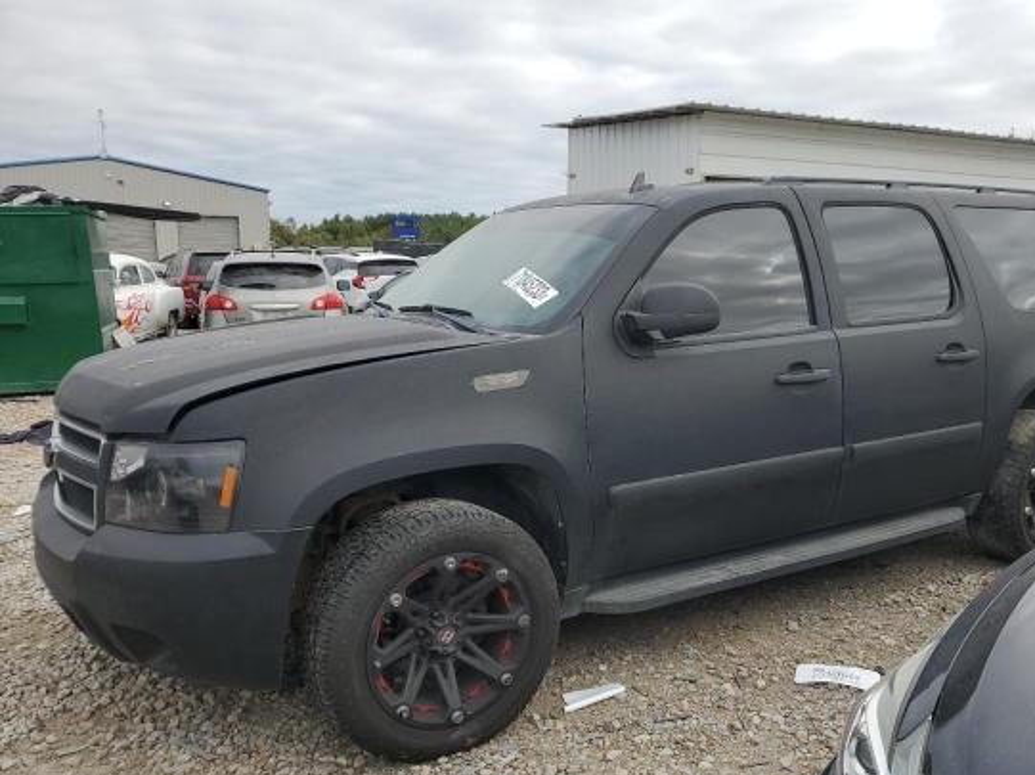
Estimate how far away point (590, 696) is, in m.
3.424
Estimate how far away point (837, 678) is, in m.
3.600
